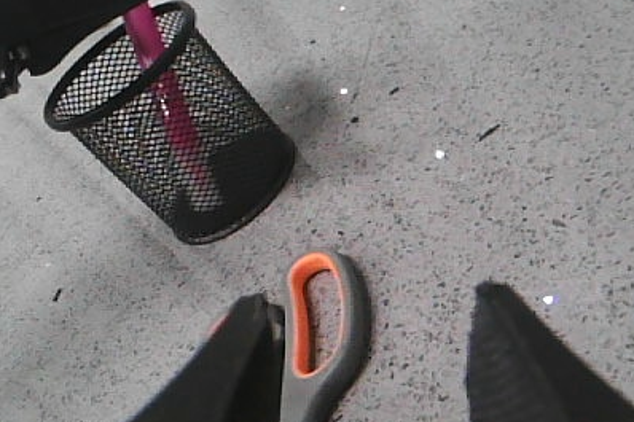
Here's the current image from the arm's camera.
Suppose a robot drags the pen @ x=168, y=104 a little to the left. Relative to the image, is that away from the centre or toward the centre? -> away from the centre
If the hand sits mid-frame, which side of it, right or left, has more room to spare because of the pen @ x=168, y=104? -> right
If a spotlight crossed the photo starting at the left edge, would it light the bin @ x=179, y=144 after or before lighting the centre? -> before
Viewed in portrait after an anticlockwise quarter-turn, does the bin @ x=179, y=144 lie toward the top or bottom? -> bottom
